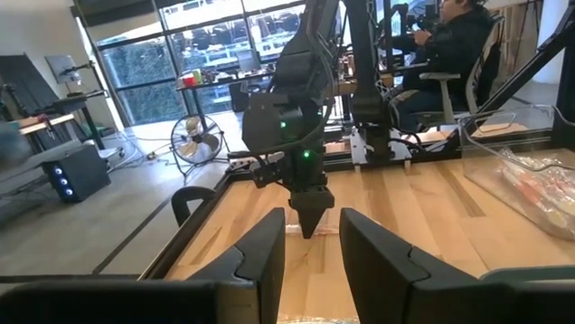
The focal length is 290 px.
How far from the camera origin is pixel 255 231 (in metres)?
0.082

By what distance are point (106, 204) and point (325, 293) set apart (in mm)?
3234

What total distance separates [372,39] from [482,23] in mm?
1589

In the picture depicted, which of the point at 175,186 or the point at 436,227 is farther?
the point at 175,186

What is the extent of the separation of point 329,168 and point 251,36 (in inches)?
159.81

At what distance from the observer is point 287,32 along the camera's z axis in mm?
4174

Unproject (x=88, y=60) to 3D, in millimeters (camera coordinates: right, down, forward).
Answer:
(-3057, -1559, 4487)

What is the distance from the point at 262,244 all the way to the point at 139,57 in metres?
5.303

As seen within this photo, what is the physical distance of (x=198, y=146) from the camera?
335.9 cm

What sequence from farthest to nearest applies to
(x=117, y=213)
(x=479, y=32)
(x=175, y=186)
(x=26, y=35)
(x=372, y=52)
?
(x=26, y=35)
(x=175, y=186)
(x=117, y=213)
(x=479, y=32)
(x=372, y=52)

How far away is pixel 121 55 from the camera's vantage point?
457.8cm

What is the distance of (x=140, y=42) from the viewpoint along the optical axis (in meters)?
4.477

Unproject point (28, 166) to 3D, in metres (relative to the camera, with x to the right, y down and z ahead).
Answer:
(-2.745, 0.053, 3.094)

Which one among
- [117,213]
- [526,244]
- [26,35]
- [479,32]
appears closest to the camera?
[526,244]

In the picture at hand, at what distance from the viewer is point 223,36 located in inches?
169.69

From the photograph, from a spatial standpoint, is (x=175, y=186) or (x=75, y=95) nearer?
(x=175, y=186)

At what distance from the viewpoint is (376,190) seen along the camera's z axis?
1.867ft

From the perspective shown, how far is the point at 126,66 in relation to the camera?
4629 millimetres

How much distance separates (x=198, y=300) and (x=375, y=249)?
2.00 inches

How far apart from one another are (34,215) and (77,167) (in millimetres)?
621

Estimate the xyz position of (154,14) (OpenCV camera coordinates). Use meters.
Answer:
(-1.967, -2.180, 4.320)

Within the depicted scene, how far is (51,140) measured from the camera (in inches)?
132.31

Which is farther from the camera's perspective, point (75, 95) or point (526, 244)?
point (75, 95)
